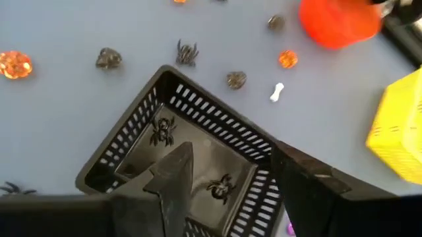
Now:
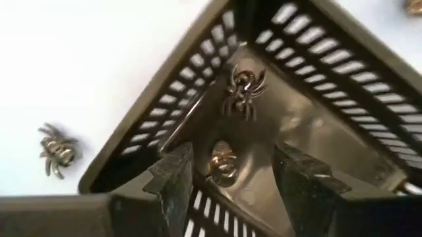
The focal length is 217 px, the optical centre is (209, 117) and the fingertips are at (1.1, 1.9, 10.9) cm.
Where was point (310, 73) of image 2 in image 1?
[199, 116]
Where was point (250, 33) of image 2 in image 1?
[164, 98]
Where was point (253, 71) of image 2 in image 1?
[168, 118]
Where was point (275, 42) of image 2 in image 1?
[179, 101]
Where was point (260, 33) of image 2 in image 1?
[171, 97]
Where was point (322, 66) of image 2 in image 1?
[202, 111]
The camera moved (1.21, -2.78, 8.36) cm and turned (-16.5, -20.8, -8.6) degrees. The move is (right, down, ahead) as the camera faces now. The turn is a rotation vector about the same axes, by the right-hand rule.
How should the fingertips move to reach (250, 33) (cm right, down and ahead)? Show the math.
In image 1: (164, 98)
Lens distortion: small
Without the rotation = (164, 98) rotated by (16.5, 20.8, 8.6) degrees = (252, 30)
Parallax in y = 30 - 33 = -3 px, too small to triangulate
Depth ≈ 11.4 cm
Right of the camera = (x - centre x) × depth / focal length = (250 - 209) × 11.4 / 217 = 2.2 cm
Down from the camera = (y - centre y) × depth / focal length = (33 - 117) × 11.4 / 217 = -4.4 cm
From the fingertips = (right, down, depth) - fingertips = (2.2, -4.4, 11.4) - (1.1, 1.9, 10.9) = (1.1, -6.3, 0.5) cm
Would the fingertips close on that exact spot? no
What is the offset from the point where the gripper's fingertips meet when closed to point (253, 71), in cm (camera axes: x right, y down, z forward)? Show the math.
In image 1: (168, 118)
Lens distortion: small, but there's too little parallax to triangulate reliably
Depth ≈ 12.7 cm
Right of the camera = (x - centre x) × depth / focal length = (253 - 209) × 12.7 / 217 = 2.6 cm
Down from the camera = (y - centre y) × depth / focal length = (71 - 117) × 12.7 / 217 = -2.7 cm
From the fingertips = (right, down, depth) - fingertips = (2.6, -2.7, 12.7) - (1.1, 1.9, 10.9) = (1.5, -4.6, 1.8) cm
Would the fingertips close on that exact spot? no
